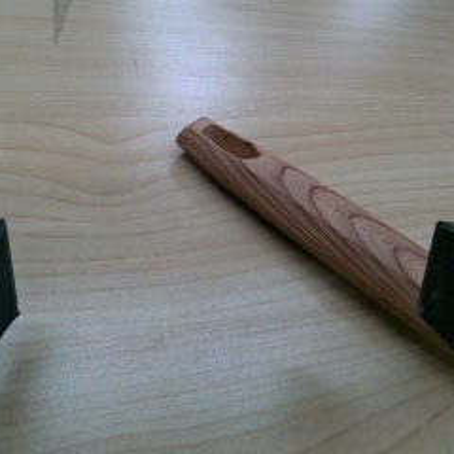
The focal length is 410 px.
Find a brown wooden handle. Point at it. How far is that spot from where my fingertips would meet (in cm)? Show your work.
Where the fingertips would meet: at (210, 234), depth ≈ 11.2 cm
Brown wooden handle: at (358, 246), depth ≈ 12.0 cm
Ahead = object depth - fingertip depth = 12.0 - 11.2 = 0.8 cm
Right of the fingertips ≈ 4.4 cm
Down from the fingertips ≈ 0.4 cm
Straight-line distance = √(ahead² + right² + down²) = √(0.8² + 4.4² + 0.4²) = 4.5 cm
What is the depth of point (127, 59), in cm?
18.5
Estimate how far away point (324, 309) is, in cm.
12.5
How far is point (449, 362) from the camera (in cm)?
12.0
